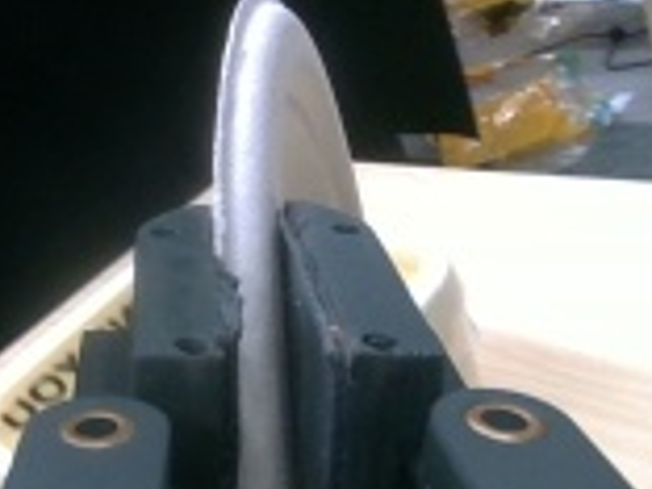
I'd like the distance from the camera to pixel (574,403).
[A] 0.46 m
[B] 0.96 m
[A] 0.46 m
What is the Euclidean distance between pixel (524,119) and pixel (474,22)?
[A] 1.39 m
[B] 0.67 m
[B] 0.67 m
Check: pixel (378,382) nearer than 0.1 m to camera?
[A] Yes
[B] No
[A] Yes
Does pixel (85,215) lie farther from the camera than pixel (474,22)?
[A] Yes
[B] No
[B] No
